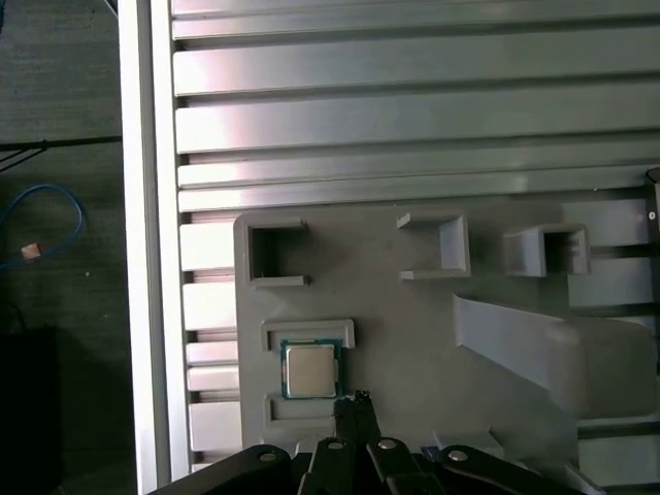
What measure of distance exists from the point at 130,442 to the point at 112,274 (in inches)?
18.38

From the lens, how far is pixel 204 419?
0.270 m

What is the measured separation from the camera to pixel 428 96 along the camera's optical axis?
279mm

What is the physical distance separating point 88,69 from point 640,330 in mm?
1415

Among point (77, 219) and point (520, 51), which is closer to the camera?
point (520, 51)

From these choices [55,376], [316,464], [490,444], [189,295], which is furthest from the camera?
[55,376]

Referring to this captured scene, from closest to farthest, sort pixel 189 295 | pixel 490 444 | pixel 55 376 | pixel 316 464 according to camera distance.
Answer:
pixel 316 464 < pixel 490 444 < pixel 189 295 < pixel 55 376

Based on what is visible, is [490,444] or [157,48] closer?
[490,444]

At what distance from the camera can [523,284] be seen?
26.8 cm

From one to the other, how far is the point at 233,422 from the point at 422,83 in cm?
26.3

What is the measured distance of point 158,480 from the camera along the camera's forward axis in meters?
0.267

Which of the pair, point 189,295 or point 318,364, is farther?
point 189,295

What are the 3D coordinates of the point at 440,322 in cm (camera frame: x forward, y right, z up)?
(26.7, 7.2, -4.6)

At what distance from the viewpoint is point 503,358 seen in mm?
199

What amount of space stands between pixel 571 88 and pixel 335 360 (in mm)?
246

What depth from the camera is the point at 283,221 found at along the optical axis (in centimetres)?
23.2

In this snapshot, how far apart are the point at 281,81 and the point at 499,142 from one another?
0.156 metres

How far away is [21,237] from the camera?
1143mm

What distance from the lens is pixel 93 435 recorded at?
1.115 m

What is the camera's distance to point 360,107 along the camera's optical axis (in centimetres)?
27.8

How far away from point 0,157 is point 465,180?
4.272ft

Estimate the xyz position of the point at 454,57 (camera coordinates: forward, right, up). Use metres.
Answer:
(0.280, 0.086, 0.135)

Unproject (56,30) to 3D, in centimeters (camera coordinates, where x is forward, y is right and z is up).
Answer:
(116.5, -79.2, 64.2)
